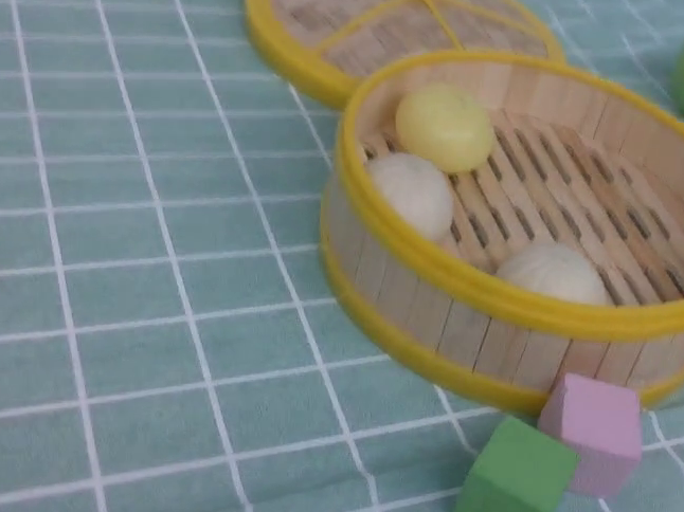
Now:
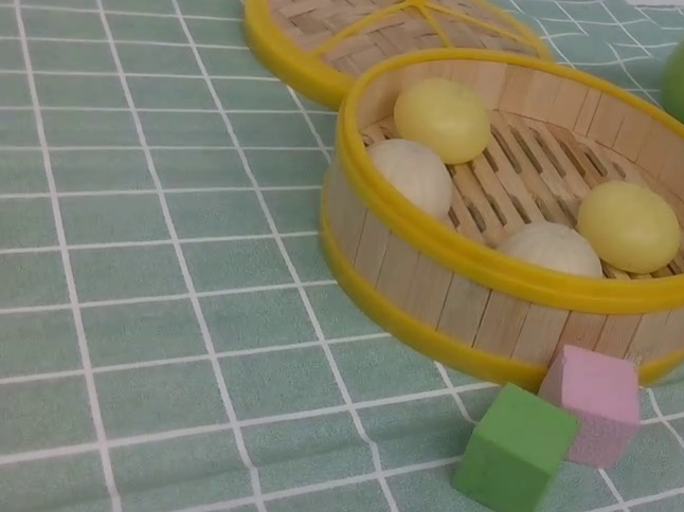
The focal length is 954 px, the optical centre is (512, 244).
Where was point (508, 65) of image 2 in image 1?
[514, 65]
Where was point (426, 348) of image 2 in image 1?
[425, 371]
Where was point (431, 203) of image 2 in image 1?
[431, 224]
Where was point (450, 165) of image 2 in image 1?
[453, 175]
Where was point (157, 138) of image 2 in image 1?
[155, 145]
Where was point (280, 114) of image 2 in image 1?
[280, 116]
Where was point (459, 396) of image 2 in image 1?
[458, 423]
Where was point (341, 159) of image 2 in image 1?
[341, 175]
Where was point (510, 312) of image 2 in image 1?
[511, 340]
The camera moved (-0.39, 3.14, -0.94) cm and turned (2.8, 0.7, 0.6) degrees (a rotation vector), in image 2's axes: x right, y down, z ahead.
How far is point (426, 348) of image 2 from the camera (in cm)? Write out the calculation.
In image 1: (425, 371)
Lens distortion: small
Corrected for the turn = (425, 371) rotated by (-2.8, -0.7, -0.6) degrees = (414, 420)
Disparity in y = 420 - 348 = 72 px
Pixels from centre = 420 - 244 = 176 px
Depth = (focal length * move down - pixels from centre * move ahead) / disparity = (954 * 3.14 - 176 * (-0.94)) / 72 = (2995.56 - (-165.44)) / 72 = 3161 / 72 = 43.9 cm
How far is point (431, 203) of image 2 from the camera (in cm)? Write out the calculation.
In image 1: (431, 224)
Lens distortion: small
Corrected for the turn = (431, 224) rotated by (-2.8, -0.7, -0.6) degrees = (419, 272)
Disparity in y = 272 - 203 = 69 px
Pixels from centre = 272 - 244 = 28 px
Depth = (focal length * move down - pixels from centre * move ahead) / disparity = (954 * 3.14 - 28 * (-0.94)) / 69 = (2995.56 - (-26.32)) / 69 = 3021.88 / 69 = 43.8 cm
